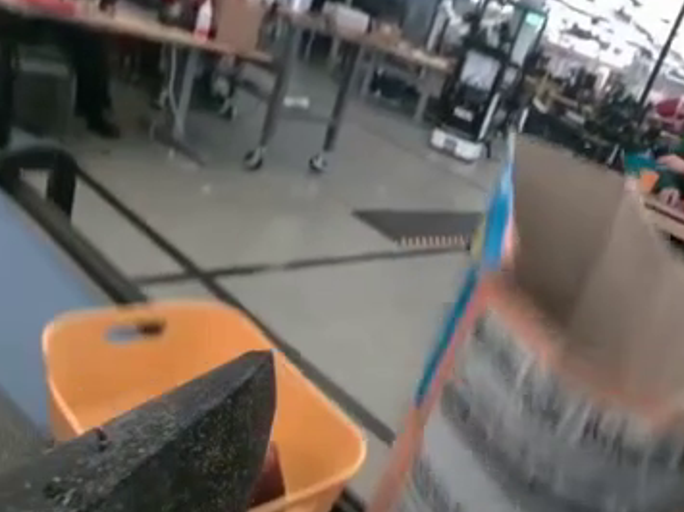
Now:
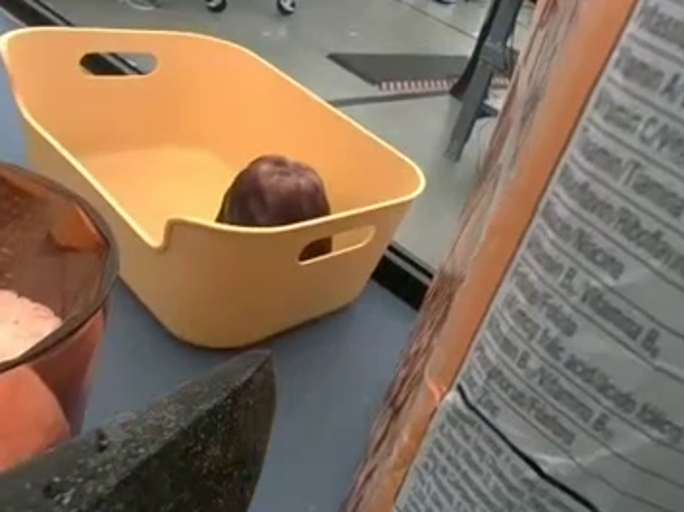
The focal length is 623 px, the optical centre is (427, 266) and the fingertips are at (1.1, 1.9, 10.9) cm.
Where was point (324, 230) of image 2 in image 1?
out of view
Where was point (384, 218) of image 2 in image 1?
[326, 492]
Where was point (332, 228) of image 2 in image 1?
[277, 511]
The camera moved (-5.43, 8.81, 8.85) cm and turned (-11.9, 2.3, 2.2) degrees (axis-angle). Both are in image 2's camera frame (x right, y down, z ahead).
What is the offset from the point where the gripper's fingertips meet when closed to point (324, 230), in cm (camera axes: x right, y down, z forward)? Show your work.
Same point in image 1: out of view, so can't triangulate
Depth by eye ≈ 28.9 cm
Right of the camera = (x − centre x) × depth / focal length = (324 − 427) × 28.9 / 623 = -4.8 cm
Down from the camera = (y − centre y) × depth / focal length = (230 − 266) × 28.9 / 623 = -1.7 cm
Offset = (right, down, depth) − fingertips = (-4.8, -1.7, 28.9) − (1.1, 1.9, 10.9) = (-5.9, -3.6, 18.0) cm
Between the fingers? no
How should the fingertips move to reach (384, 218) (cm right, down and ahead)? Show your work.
Same point in image 1: (326, 492)
Lens distortion: small
Without the rotation = (326, 492) rotated by (11.9, -2.3, -2.2) degrees = (312, 359)
Disparity in y = 359 − 218 = 141 px
Pixels from centre = 359 − 266 = 93 px
Depth = (focal length × move down − pixels from centre × move ahead) / disparity = (623 × 8.81 − 93 × 8.85) / 141 = (5488.63 − 823.05) / 141 = 4665.58 / 141 = 33.1 cm
Right of the camera = (x − centre x) × depth / focal length = (384 − 427) × 33.1 / 623 = -2.3 cm
Down from the camera = (y − centre y) × depth / focal length = (218 − 266) × 33.1 / 623 = -2.6 cm
Offset = (right, down, depth) − fingertips = (-2.3, -2.6, 33.1) − (1.1, 1.9, 10.9) = (-3.4, -4.5, 22.2) cm
Between the fingers? no
